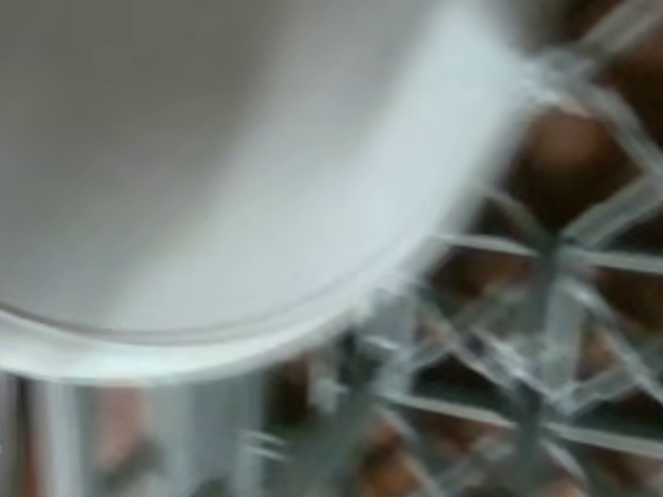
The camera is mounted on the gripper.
**What is the distance between the spot at pixel (244, 249) and the spot at pixel (404, 317), measured point to point?
(a) 10 cm (b) 6 cm**
a

**The spot at pixel (404, 317): less than 10 cm from camera?
(a) Yes (b) No**
b

**If I'm looking through this camera, how far away is the spot at pixel (38, 101)?
(a) 12 cm (b) 20 cm**
a

**Give the depth of the spot at pixel (244, 249) relative to the camera.
(a) 8 cm (b) 14 cm**
b

**Quick one: the spot at pixel (286, 413) nearer the lens than the spot at pixel (17, 322)?
(a) Yes (b) No**
b

